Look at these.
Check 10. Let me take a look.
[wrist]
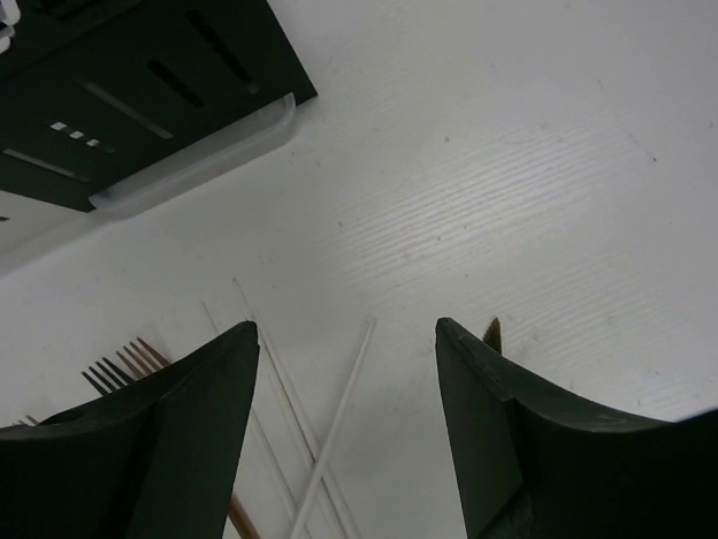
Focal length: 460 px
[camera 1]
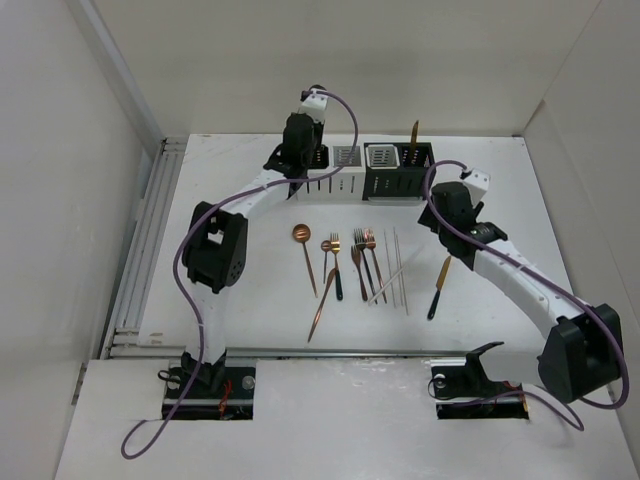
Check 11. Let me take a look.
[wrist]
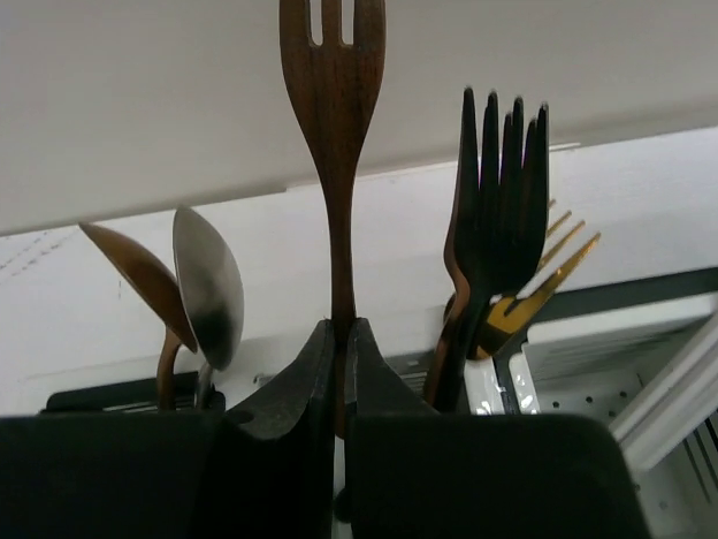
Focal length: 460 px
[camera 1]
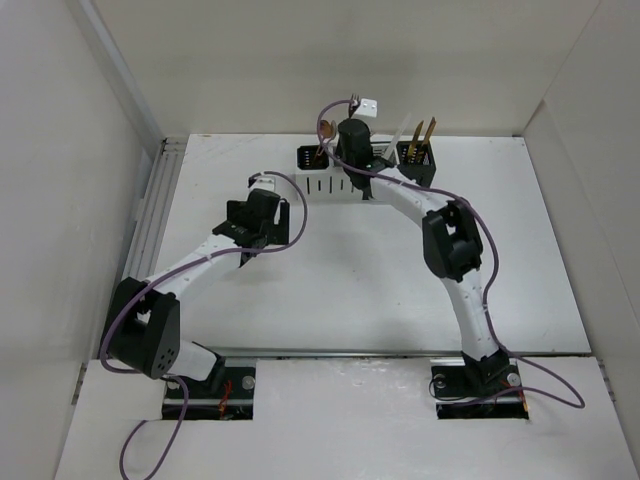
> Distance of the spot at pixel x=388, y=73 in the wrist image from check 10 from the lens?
30.1 cm.
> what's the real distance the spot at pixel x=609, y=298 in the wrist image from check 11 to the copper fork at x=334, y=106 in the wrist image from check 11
11.2 cm.
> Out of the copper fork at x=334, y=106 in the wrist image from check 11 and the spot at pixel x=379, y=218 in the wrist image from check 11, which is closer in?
The copper fork at x=334, y=106 in the wrist image from check 11.
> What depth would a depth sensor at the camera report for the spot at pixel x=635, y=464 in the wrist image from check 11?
17.0 cm.
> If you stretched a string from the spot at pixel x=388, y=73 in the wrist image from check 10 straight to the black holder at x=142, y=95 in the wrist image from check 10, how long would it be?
15.3 cm.
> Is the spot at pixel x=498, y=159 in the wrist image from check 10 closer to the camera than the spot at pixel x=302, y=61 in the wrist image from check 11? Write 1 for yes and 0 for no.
0
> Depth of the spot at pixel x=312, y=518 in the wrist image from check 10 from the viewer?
28.5 cm.
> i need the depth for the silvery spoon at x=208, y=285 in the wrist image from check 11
12.6 cm.
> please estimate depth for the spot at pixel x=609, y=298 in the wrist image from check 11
15.4 cm.
